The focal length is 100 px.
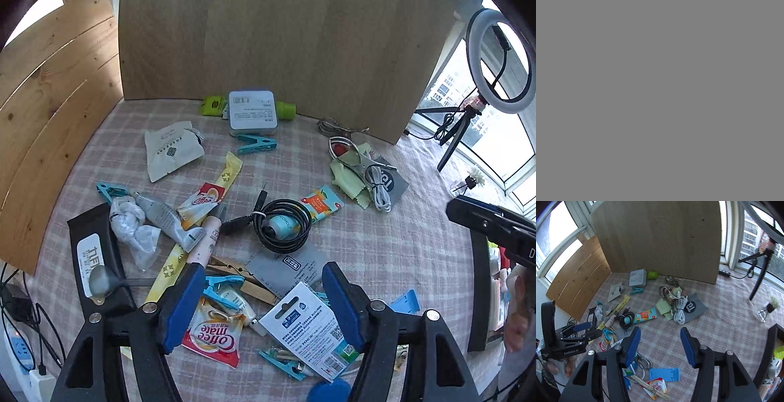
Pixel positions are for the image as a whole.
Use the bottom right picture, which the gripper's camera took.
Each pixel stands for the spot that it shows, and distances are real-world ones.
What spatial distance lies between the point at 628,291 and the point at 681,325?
251 millimetres

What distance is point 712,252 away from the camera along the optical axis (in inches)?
8.21

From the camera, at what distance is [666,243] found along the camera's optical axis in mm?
255

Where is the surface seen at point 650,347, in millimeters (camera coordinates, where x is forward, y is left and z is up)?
(237, 26, -117)

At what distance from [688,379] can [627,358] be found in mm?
197

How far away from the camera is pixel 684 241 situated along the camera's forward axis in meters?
0.224

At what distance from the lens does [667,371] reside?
7.45 inches

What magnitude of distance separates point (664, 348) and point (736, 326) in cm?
20.8

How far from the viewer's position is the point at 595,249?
1.286ft

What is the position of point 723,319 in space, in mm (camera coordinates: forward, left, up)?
(218, -173, -43)

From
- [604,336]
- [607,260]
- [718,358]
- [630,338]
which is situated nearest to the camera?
[718,358]

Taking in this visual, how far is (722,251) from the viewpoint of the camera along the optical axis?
0.295 meters

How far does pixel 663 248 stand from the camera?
0.271 metres

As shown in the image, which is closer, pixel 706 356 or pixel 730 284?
pixel 706 356

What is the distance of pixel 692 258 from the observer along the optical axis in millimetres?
255

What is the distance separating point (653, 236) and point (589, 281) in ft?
1.367

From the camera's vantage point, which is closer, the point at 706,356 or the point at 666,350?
the point at 706,356
